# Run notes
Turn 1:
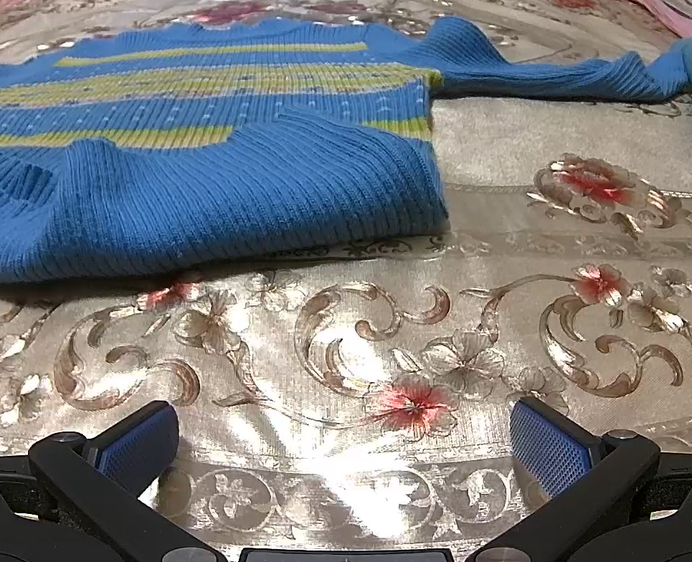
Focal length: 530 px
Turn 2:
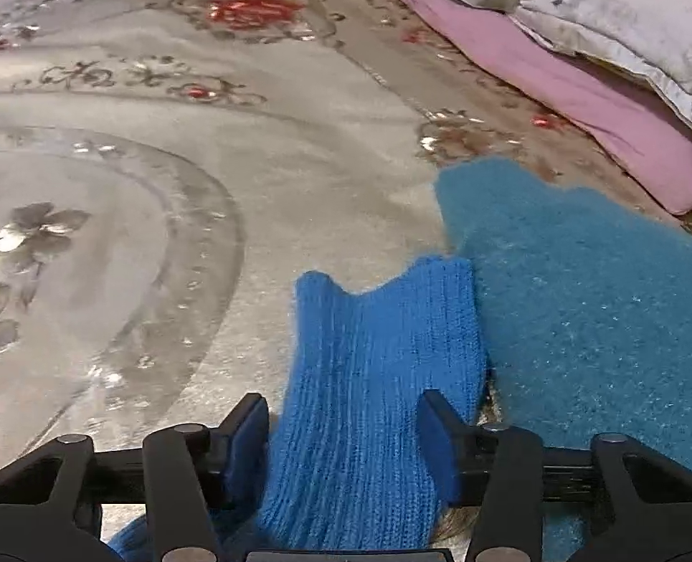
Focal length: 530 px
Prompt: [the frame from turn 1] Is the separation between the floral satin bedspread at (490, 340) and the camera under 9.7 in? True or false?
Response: True.

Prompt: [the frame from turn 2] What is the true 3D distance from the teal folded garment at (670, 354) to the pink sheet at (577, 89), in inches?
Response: Straight line: 11.5 in.

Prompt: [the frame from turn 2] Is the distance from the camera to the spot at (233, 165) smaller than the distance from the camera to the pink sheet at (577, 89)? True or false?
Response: True.

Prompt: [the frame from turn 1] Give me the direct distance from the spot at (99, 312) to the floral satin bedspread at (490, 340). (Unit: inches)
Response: Just about 6.0 in.

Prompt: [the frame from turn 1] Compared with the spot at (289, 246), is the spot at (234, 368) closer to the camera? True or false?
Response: True.

